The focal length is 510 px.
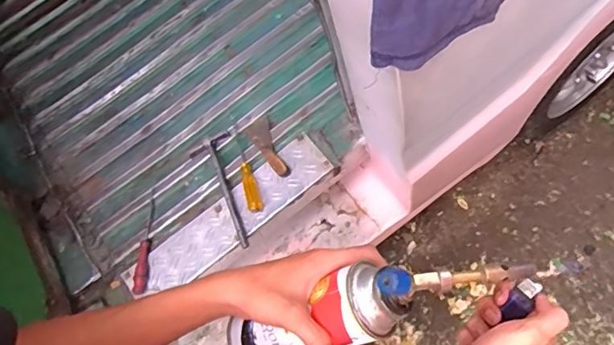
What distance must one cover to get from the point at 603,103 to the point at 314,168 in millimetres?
1045

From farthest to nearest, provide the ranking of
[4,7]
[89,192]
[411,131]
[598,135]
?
[598,135] > [4,7] > [89,192] > [411,131]

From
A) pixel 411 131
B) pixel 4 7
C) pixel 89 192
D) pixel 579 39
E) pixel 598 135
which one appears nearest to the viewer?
pixel 411 131

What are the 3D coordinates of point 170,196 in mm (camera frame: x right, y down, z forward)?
(-285, 51, 1058)

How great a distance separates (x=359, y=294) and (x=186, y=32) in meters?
0.950

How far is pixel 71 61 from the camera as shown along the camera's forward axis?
1.230 metres

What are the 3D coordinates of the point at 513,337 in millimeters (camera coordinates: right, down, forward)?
(163, 130, 400)

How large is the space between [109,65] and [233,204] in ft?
1.609

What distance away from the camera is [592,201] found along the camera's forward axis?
142.0 cm

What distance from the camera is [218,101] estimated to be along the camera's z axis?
43.80 inches

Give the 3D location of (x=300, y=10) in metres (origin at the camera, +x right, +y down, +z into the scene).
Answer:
(-0.016, -0.369, 1.149)

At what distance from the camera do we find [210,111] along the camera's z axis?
1.106 metres

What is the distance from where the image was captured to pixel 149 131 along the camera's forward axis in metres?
1.124

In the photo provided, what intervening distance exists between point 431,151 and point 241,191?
38.3cm

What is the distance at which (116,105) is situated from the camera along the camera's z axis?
1161mm

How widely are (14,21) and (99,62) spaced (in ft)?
0.984

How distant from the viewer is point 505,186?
148.1 centimetres

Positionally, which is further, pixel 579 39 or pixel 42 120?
pixel 42 120

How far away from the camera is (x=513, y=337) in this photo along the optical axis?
0.400 metres

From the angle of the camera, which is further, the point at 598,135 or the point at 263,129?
the point at 598,135

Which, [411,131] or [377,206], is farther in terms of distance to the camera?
[377,206]

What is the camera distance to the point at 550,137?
1.523 meters

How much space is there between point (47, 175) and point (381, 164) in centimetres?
74.4
